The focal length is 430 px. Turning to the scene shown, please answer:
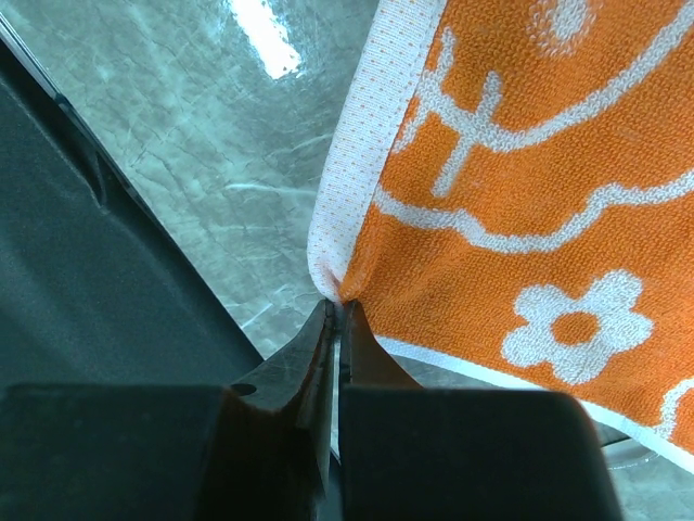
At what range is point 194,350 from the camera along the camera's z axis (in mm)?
175

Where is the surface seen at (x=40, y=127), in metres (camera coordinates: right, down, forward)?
(-0.103, -0.043, 0.138)

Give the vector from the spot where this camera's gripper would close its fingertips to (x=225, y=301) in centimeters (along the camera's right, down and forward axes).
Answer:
(-4.5, -0.2, 1.6)

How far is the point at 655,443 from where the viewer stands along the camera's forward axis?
17.3 centimetres

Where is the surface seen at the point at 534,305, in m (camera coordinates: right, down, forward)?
(0.063, 0.017, 0.151)

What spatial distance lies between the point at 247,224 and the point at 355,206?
4.0cm

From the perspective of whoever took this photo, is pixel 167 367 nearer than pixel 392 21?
No

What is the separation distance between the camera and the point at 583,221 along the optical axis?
13.7 centimetres

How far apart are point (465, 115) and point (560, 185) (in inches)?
1.48

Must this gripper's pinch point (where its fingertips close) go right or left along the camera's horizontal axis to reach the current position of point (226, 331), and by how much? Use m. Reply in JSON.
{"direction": "left", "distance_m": 0.047}

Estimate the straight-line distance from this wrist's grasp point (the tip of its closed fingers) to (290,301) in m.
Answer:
0.024

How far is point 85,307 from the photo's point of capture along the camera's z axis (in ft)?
0.548

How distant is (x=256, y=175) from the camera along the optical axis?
142 millimetres

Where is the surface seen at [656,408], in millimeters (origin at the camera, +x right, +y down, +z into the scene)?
(119, 59, 167)

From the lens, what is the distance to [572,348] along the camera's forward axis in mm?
156

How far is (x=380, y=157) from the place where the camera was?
131mm

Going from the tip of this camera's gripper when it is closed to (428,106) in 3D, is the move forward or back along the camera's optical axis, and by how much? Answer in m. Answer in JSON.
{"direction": "back", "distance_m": 0.025}

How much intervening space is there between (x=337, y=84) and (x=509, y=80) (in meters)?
0.049

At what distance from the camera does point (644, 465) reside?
0.187 metres

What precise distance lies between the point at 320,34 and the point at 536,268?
3.99 inches

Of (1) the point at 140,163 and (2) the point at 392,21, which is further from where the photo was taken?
(1) the point at 140,163

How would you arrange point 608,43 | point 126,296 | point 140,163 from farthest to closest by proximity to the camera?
point 126,296, point 140,163, point 608,43

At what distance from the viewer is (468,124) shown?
0.126 m

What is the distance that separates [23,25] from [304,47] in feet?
0.278

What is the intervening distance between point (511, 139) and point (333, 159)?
5.4 cm

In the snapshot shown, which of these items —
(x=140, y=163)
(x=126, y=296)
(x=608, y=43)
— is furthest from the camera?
(x=126, y=296)

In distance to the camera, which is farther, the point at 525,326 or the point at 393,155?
the point at 525,326
